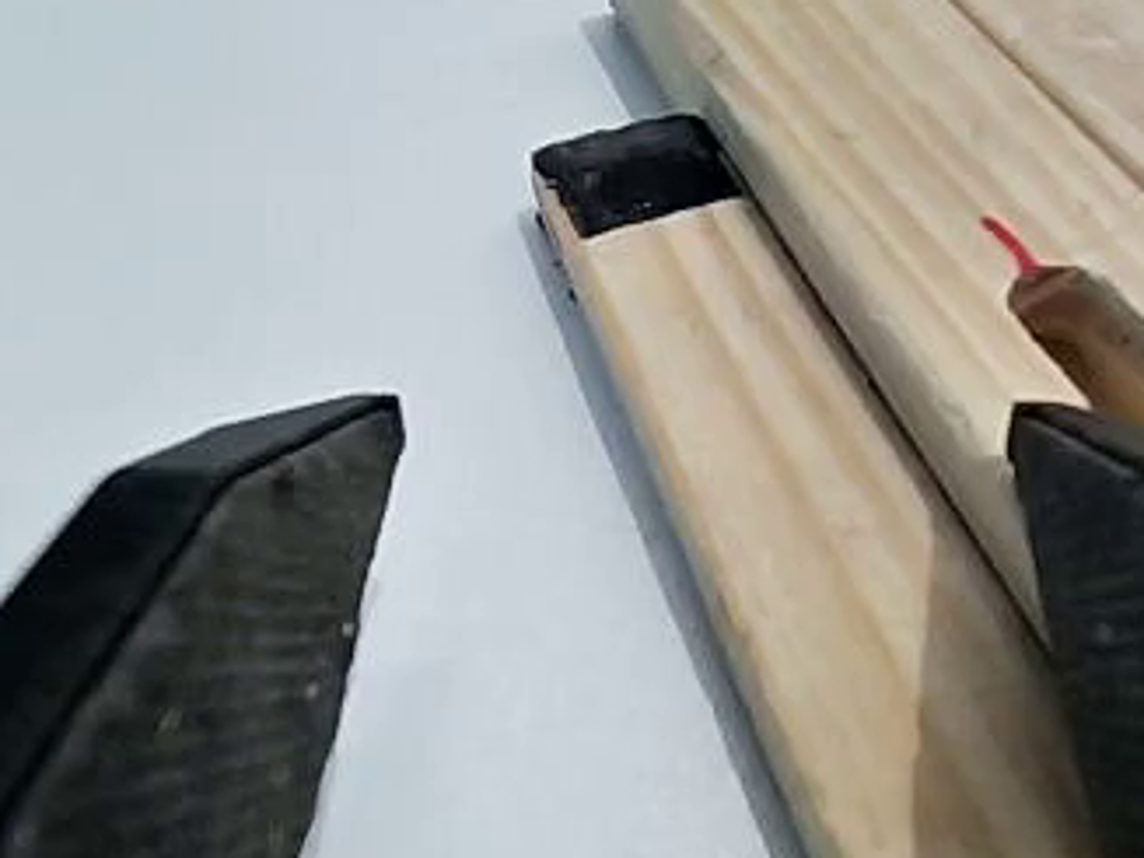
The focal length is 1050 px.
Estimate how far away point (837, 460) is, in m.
0.113
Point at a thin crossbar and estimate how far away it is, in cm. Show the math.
Position in the image: (820, 684)
Edge pixels: (740, 691), (995, 584)
Size in pixels = √((995 − 740)² + (691 − 584)²) = 277 px
Real size ≈ 2.7 cm
Distance from the camera = focal length × real size ÷ size in pixels = 1050 × 2.7 ÷ 277 = 10.2 cm
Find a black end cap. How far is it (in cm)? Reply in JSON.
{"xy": [634, 169], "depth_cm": 14.7}
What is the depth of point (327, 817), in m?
0.096
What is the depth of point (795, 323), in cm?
12.7
